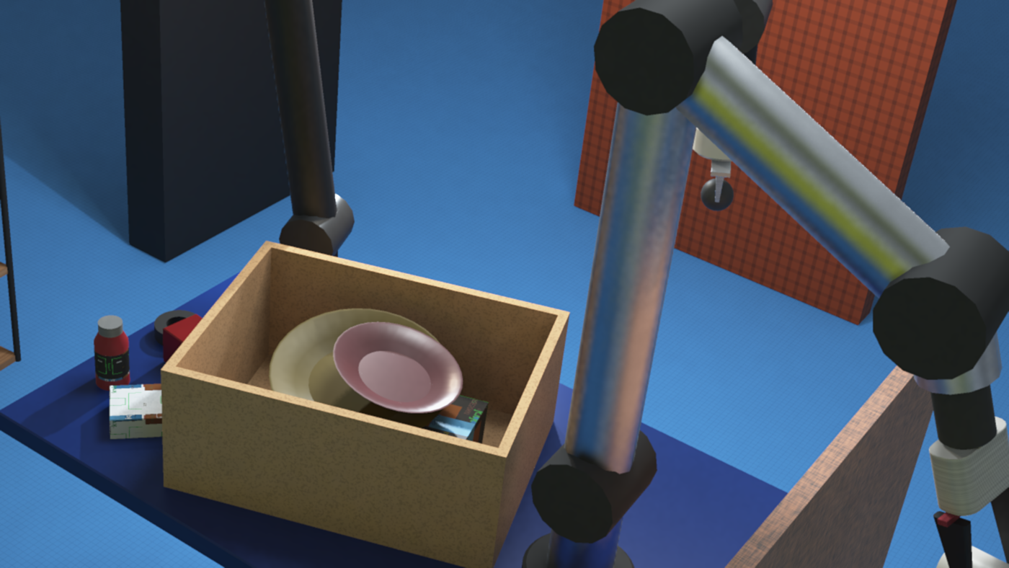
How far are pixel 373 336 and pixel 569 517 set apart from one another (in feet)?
1.224

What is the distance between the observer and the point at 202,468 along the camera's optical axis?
5.773ft

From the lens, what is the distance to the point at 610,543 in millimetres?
1644

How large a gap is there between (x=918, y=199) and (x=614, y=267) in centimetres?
275.4

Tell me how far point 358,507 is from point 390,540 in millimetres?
54

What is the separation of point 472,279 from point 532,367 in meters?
1.556

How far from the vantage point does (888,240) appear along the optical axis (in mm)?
1290

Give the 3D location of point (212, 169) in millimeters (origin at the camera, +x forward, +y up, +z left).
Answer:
(3404, 256, 651)

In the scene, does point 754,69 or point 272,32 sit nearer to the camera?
point 754,69

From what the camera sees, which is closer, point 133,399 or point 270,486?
point 270,486

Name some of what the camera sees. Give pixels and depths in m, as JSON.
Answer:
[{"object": "ball", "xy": [710, 193], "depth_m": 1.850}, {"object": "plate", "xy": [398, 367], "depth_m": 1.819}]

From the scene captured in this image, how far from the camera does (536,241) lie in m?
3.637

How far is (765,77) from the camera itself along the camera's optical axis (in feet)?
4.361

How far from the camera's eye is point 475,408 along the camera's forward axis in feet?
6.070

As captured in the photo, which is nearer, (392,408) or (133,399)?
(392,408)

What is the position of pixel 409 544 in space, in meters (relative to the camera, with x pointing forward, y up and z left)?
(1.734, -0.296, 0.108)

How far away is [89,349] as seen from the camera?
3.105 metres

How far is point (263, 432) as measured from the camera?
1707mm
